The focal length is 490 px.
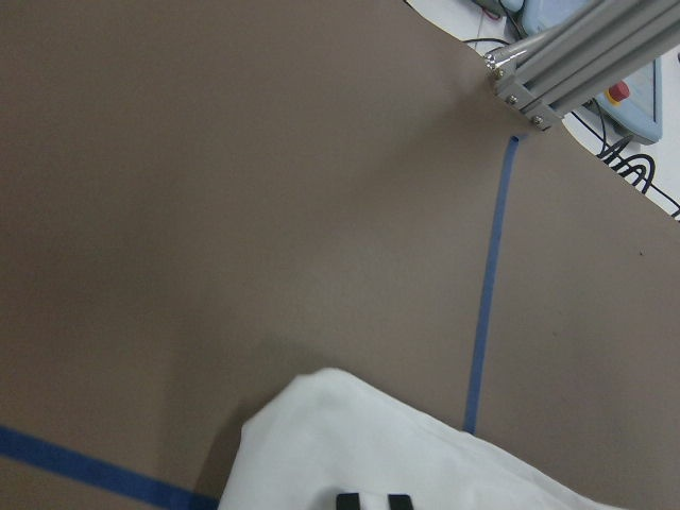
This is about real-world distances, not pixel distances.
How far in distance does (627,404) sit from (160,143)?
41.3 centimetres

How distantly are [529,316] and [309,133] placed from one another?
0.219 meters

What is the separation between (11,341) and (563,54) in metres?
0.420

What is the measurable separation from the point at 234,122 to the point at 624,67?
0.306 m

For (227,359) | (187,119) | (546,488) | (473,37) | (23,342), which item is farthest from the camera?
(473,37)

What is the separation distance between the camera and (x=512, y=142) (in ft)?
1.458

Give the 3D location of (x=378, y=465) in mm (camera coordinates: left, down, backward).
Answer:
(-20, 111, -264)

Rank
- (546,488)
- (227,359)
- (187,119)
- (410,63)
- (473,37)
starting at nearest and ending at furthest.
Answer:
(227,359) → (187,119) → (546,488) → (410,63) → (473,37)

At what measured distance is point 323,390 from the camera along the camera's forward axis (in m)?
0.267

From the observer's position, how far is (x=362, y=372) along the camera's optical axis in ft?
0.976

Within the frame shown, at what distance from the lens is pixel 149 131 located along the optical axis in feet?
0.917

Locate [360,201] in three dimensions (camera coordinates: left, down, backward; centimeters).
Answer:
(-1.4, -3.9, -33.8)

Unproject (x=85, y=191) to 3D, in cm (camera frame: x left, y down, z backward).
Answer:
(13.0, -3.4, -25.2)

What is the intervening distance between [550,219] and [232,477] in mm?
343

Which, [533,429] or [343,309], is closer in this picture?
[343,309]

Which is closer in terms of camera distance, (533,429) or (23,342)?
(23,342)

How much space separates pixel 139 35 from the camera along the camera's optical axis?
11.59 inches

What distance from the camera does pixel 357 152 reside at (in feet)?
1.149

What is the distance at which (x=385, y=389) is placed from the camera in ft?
0.989

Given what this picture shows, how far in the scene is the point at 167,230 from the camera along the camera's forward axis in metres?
0.266

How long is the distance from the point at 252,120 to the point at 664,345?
430 mm

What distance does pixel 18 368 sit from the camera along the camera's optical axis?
8.52 inches

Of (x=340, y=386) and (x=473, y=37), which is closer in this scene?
(x=340, y=386)
